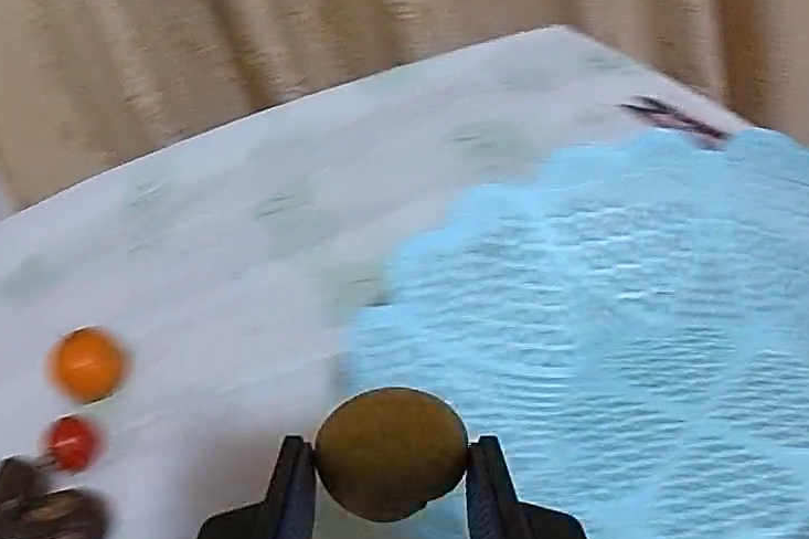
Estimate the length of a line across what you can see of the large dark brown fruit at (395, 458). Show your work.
Real size ≈ 2.4 cm
Endpoints: (357, 396), (424, 505)
Size in the image = sqrt((424 - 357)^2 + (505 - 396)^2) = 128 px
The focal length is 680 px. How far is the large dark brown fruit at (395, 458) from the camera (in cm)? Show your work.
Depth = focal length * real size / size in the image = 680 * 2.4 / 128 = 12.8 cm
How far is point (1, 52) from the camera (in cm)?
65.3
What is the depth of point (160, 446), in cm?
28.3
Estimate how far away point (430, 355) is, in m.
0.221
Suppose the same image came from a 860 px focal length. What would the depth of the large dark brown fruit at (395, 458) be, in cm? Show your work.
Depth = focal length * real size / size in the image = 860 * 2.4 / 128 = 16.1 cm
